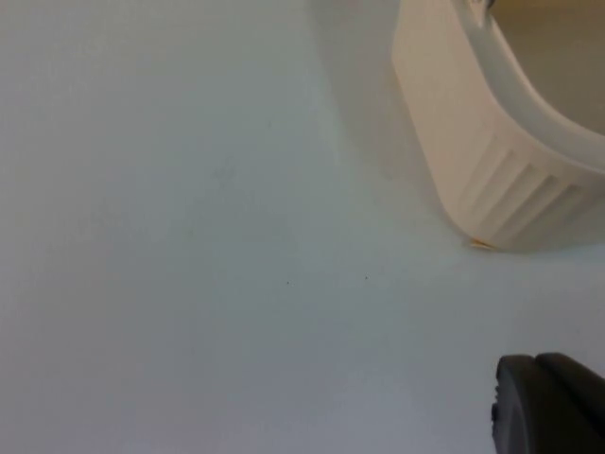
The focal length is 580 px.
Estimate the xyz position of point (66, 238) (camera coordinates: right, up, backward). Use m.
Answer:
(-0.158, -0.001, -0.386)

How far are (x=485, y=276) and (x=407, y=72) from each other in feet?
0.53

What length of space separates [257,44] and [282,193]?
13.8 cm

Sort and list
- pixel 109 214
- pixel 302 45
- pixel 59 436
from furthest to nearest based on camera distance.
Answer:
pixel 302 45, pixel 109 214, pixel 59 436

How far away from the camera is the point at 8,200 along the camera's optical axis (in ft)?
1.30

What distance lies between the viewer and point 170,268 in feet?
1.25

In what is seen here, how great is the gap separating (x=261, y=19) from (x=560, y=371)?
17.11 inches

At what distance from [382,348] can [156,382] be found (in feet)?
0.46

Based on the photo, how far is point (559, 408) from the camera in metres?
0.09

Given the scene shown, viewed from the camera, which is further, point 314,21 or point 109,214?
point 314,21

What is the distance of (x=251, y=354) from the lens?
0.36 metres

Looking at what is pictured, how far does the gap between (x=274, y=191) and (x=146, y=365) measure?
14.6cm

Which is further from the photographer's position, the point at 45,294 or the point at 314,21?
the point at 314,21

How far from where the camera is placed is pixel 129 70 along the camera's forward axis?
449mm

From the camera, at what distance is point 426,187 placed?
42.4 centimetres

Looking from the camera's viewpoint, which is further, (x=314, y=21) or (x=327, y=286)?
(x=314, y=21)

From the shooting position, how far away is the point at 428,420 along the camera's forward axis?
35.3 centimetres

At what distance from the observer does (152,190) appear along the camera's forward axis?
1.333ft

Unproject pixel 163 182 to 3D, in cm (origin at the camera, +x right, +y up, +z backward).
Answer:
(-10.1, 3.9, -41.0)

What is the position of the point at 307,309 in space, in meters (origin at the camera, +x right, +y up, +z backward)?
(0.001, -0.047, -0.377)

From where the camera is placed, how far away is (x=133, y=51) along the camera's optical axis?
1.501ft

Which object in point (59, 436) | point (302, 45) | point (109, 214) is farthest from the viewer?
point (302, 45)

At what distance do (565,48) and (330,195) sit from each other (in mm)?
246
